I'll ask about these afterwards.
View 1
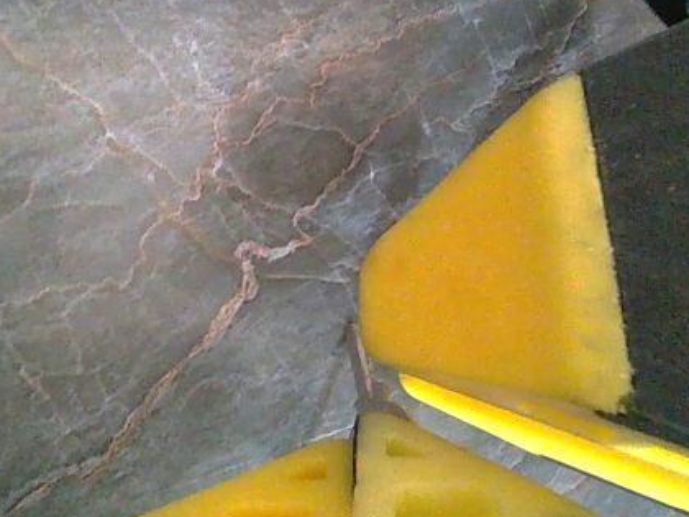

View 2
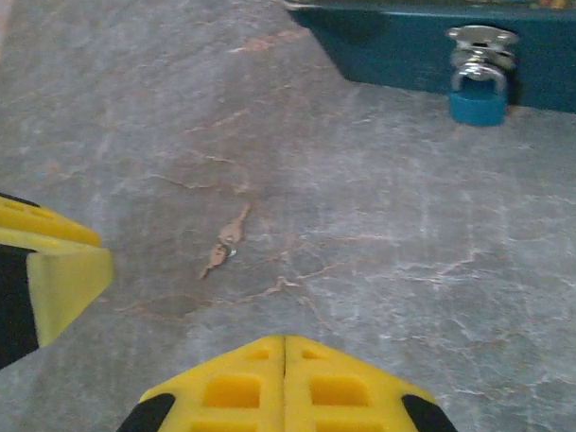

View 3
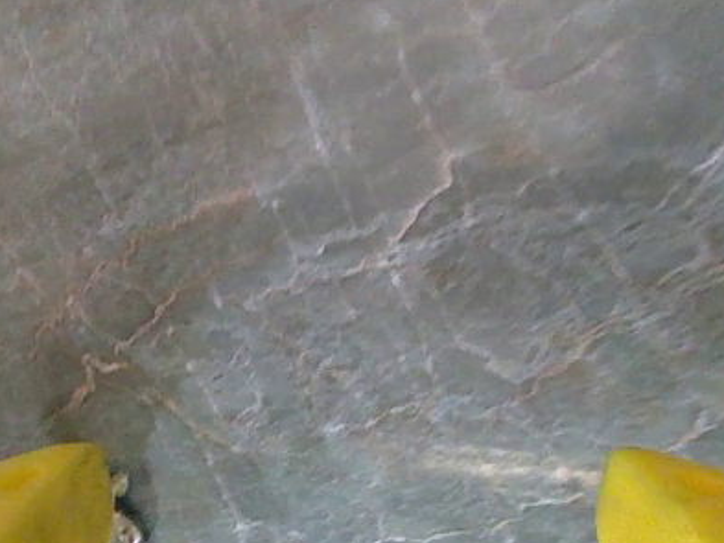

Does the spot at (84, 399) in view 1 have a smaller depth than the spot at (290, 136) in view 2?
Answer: yes
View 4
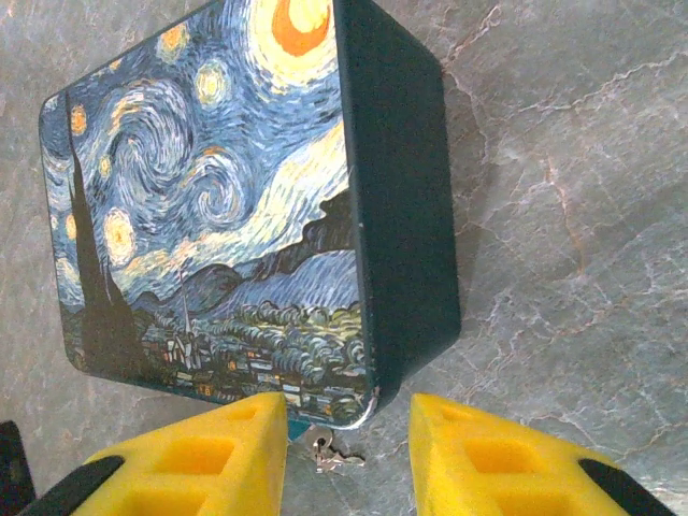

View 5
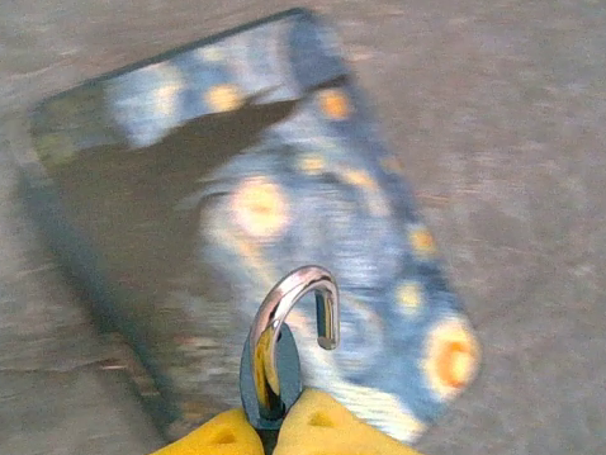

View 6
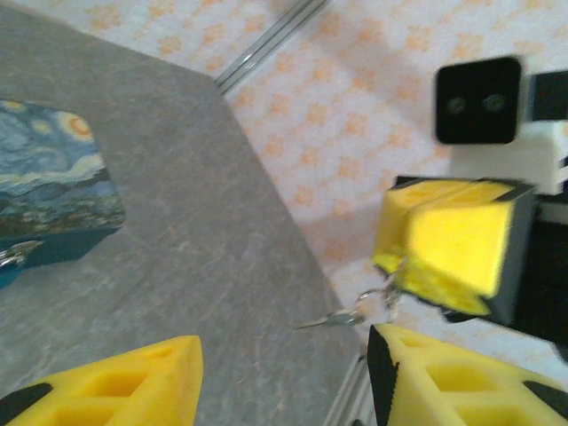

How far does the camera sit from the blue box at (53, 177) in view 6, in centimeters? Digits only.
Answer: 29.1
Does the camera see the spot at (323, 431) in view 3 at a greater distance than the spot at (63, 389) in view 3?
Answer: no
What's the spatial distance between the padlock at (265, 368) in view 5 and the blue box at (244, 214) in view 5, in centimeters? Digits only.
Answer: 9.1
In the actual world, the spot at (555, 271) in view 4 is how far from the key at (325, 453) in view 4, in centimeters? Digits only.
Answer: 14.4
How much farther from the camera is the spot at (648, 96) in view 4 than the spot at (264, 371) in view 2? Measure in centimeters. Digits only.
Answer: 5.9
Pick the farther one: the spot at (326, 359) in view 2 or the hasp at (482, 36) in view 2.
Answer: hasp at (482, 36) in view 2
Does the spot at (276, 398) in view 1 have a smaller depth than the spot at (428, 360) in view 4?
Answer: yes
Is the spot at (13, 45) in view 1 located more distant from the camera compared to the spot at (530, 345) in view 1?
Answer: yes
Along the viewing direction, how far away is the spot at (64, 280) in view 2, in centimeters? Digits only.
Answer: 13.3
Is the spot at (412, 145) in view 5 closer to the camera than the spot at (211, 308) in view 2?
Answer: no
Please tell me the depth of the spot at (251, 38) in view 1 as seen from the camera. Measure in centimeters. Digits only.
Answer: 10.9
